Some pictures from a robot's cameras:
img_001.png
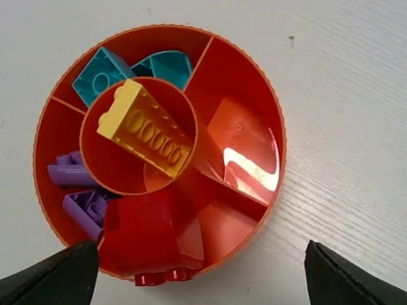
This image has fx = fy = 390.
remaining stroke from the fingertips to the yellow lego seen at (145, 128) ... 3.5 inches
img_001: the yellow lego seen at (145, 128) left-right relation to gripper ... Left
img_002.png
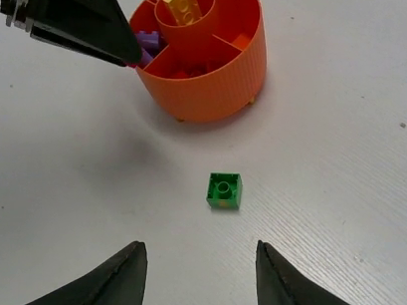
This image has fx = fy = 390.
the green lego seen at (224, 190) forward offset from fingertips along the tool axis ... 7.8 inches
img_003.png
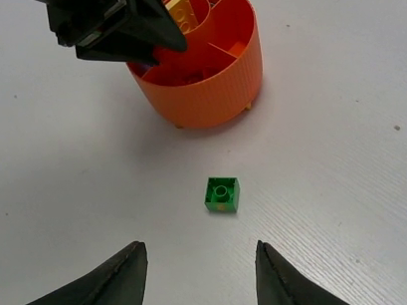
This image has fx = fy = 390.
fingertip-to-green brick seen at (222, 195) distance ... 10.4 inches
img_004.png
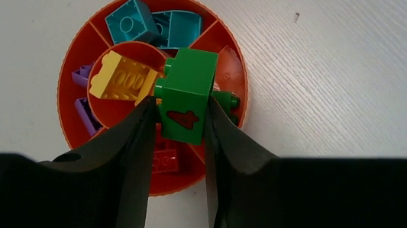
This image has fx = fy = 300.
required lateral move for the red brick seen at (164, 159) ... Left
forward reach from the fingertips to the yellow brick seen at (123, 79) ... 1.7 inches
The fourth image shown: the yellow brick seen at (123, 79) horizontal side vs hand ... Left
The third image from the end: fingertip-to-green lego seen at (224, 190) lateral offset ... 0.5 inches right
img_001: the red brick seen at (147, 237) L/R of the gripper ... Left
